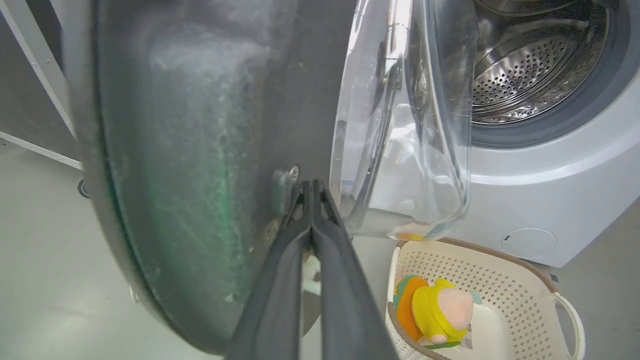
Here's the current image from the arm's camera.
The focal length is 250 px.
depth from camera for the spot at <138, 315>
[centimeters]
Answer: 53.4cm
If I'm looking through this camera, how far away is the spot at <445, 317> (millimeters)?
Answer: 404mm
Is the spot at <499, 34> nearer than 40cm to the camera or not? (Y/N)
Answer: N
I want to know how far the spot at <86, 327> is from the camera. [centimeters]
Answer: 50.8cm
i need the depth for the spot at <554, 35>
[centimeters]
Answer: 60.0cm
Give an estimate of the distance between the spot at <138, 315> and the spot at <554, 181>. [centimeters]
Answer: 92.5cm
